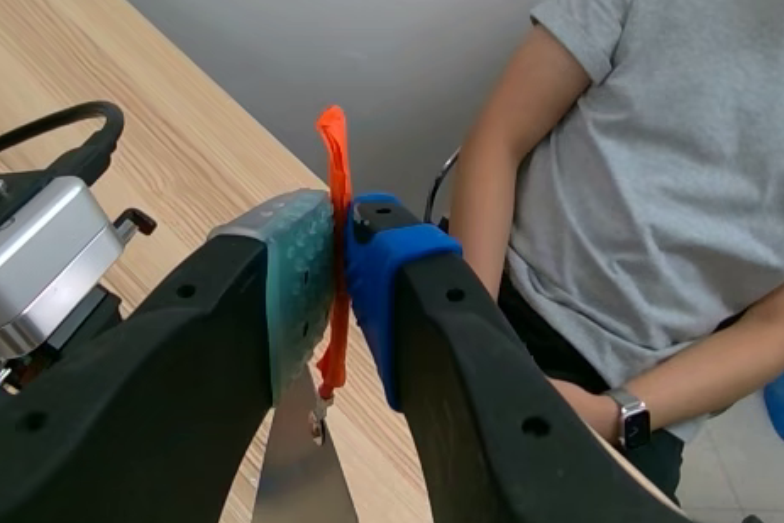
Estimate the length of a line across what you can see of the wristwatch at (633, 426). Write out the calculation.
Physical size ≈ 6.2 cm
Edges: (625, 391), (638, 447)
Apparent size = √((638 - 625)² + (447 - 391)²) = 57 px
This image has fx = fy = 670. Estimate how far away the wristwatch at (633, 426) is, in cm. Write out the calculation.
Depth = focal length × physical size / apparent size = 670 × 6.2 / 57 = 72.9 cm
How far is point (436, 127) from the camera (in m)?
1.098
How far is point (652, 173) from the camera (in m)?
0.756
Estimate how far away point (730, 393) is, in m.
0.767
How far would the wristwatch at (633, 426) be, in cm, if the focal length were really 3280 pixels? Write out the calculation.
Depth = focal length × physical size / apparent size = 3280 × 6.2 / 57 = 356.8 cm
